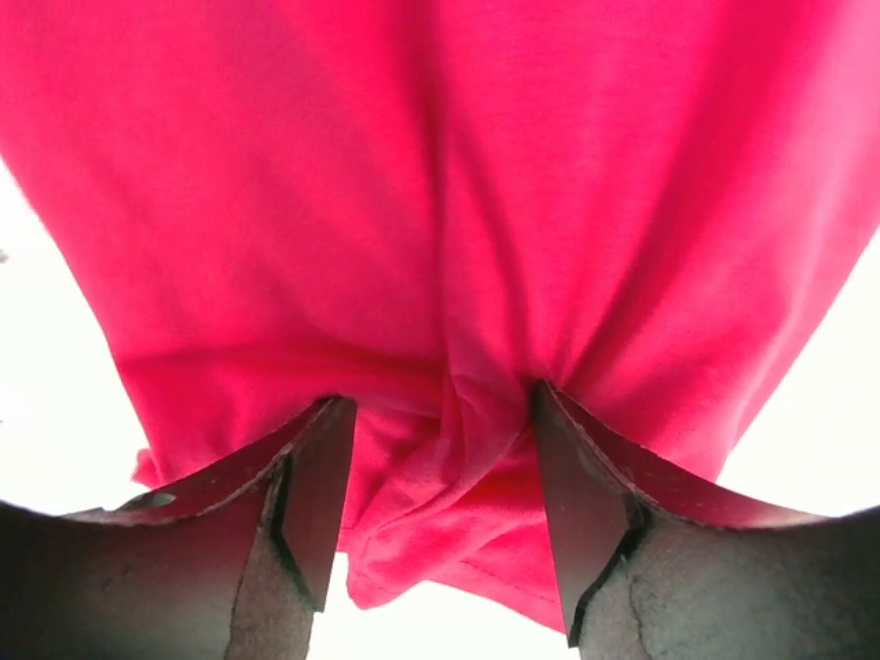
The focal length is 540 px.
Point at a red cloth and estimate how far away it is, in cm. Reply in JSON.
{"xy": [440, 206], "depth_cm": 11.9}
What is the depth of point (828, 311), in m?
0.134
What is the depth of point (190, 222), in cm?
12.4
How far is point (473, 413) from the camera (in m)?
0.137
